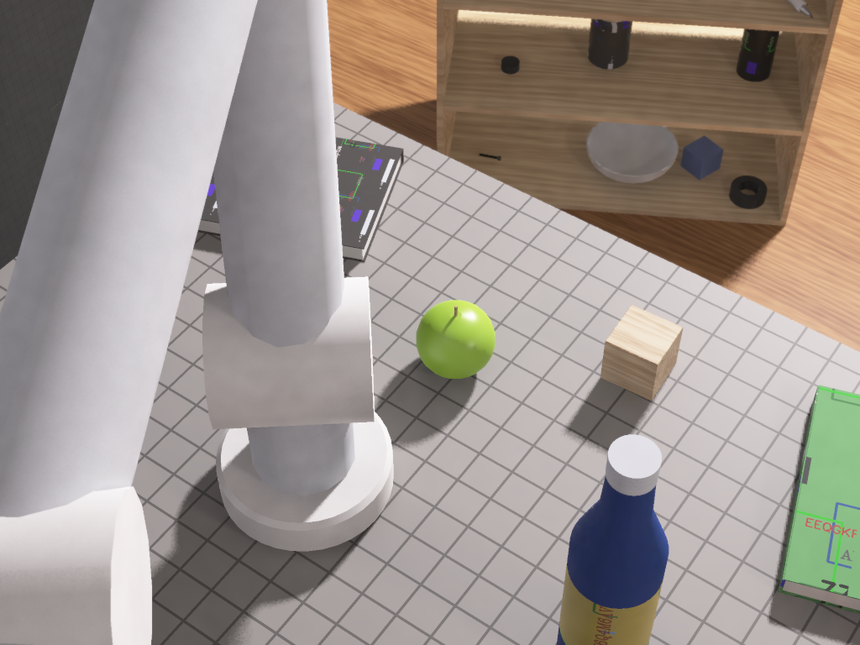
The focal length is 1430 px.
1. Could you estimate how far the cube at (641,352) is from the camera?
A) 22.7 in
B) 43.0 in
B) 43.0 in
2. If I'm looking through this camera, how far away is the bottle at (616,554)?
A) 15.6 in
B) 147.3 in
C) 33.0 in
D) 69.7 in
C) 33.0 in
3. Pixel (533,351) closer than pixel (296,459)?
A) No
B) Yes
A) No
4. Tell me the distance from the viewpoint to pixel (858,353).
A) 45.2 in
B) 91.6 in
A) 45.2 in
5. Work out which of pixel (597,149) and pixel (852,501) is closer to the camera.
A) pixel (852,501)
B) pixel (597,149)
A) pixel (852,501)
6. If you measured straight from the cube at (641,352) to the bottle at (616,554) with a ruler, what would you get?
A) 11.1 in
B) 6.9 in
C) 2.7 in
D) 4.3 in
A) 11.1 in
7. Tell me if pixel (255,516) is nearer to the camera than 30 in.
A) No
B) Yes
A) No
8. need distance pixel (84,13) to pixel (852,501)
A) 12.9 in
B) 27.8 in
C) 6.0 in
B) 27.8 in
